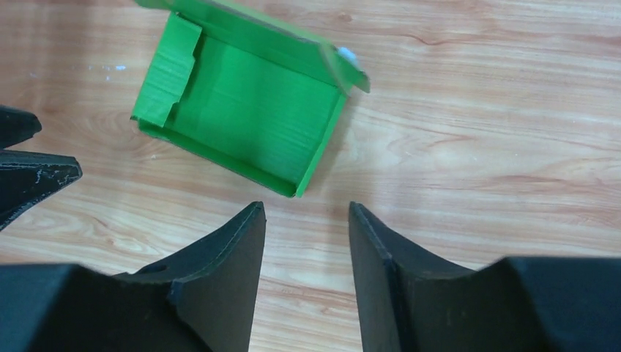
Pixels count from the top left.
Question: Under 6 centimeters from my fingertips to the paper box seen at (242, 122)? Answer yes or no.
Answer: no

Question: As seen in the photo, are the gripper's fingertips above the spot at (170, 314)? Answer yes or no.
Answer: yes

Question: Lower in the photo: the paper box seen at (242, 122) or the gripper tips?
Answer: the gripper tips

